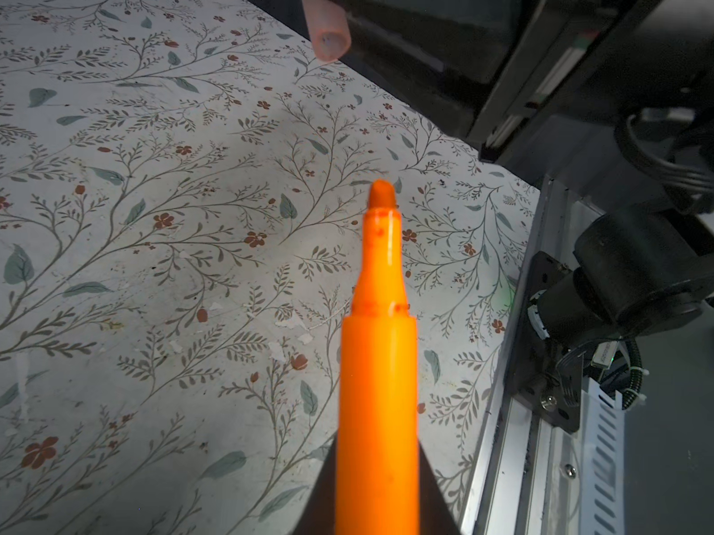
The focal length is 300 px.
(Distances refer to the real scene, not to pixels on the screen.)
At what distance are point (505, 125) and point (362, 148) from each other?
0.974 ft

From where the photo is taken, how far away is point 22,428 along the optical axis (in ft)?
0.582

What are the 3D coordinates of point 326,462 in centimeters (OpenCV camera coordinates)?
(-0.7, 4.7, 7.8)

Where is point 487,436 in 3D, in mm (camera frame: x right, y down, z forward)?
(107, 129, 240)

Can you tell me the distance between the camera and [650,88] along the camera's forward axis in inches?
3.81

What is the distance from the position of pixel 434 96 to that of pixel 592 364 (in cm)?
33.0

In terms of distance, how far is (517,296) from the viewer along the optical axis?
0.332 metres

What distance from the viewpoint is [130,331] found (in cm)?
21.6

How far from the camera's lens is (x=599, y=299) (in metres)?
0.253

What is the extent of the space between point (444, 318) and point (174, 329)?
22.7cm

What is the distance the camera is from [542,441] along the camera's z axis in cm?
24.8

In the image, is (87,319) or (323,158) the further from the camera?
(323,158)

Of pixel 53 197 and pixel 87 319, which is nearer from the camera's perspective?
pixel 87 319

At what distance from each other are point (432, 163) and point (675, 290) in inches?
11.94

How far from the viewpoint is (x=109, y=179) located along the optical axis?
27.7 centimetres

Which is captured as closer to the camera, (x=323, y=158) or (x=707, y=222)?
(x=707, y=222)

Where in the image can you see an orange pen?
(378, 370)

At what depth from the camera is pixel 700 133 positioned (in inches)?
4.22
